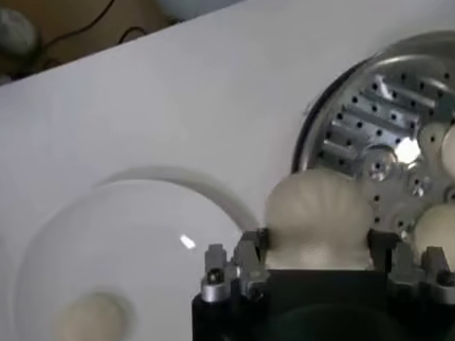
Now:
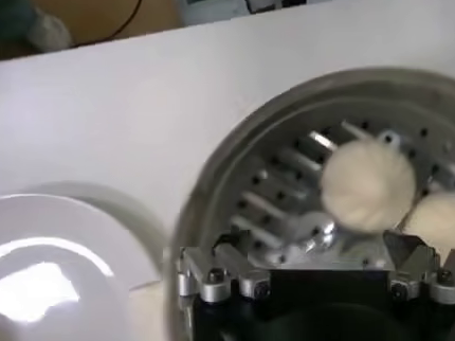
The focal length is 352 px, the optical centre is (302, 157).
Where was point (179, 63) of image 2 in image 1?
[213, 45]
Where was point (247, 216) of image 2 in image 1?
[325, 162]
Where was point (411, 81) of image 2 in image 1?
[446, 40]
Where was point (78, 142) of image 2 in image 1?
[141, 131]
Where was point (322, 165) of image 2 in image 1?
[376, 112]
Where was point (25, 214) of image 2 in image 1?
[115, 199]
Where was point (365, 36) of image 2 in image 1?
out of view
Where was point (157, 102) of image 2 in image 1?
[202, 84]
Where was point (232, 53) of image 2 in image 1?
[258, 30]
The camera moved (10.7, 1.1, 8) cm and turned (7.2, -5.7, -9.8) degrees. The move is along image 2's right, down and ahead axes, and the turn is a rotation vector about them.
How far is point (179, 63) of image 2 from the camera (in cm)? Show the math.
In image 1: (213, 45)
Lens distortion: small
Corrected for the turn = (213, 45) rotated by (-7.2, 5.7, 9.8) degrees = (267, 84)
Parallax in x = 267 − 179 = 88 px
Pixels from centre = 267 − 302 = -35 px
Depth = (focal length × move right − pixels from centre × move ahead) ÷ parallax = (352 × 10.7 − (-35) × 8) ÷ 88 = (3766.4 − (-280)) ÷ 88 = 4046.4 ÷ 88 = 46.0 cm
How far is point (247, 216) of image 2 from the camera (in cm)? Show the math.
In image 1: (325, 162)
Lens distortion: small
Corrected for the turn = (325, 162) rotated by (-7.2, 5.7, 9.8) degrees = (356, 214)
Parallax in x = 356 − 247 = 109 px
Pixels from centre = 356 − 302 = 54 px
Depth = (focal length × move right − pixels from centre × move ahead) ÷ parallax = (352 × 10.7 − 54 × 8) ÷ 109 = (3766.4 − 432) ÷ 109 = 3334.4 ÷ 109 = 30.6 cm
